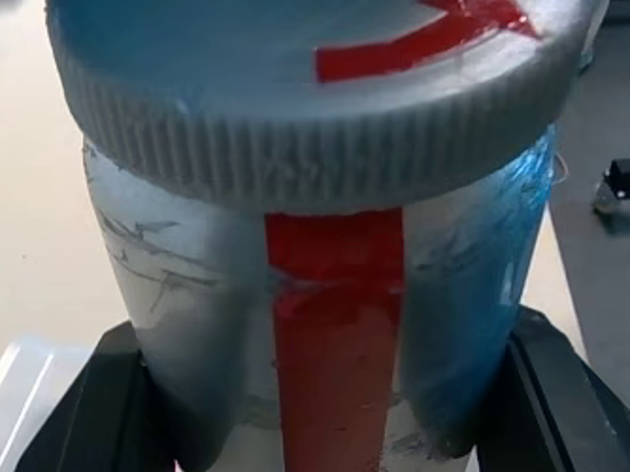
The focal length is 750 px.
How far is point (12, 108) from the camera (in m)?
0.517
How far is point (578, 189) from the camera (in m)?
1.405
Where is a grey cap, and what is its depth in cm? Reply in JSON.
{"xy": [332, 34], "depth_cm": 6.3}
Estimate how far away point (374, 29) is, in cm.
6.3
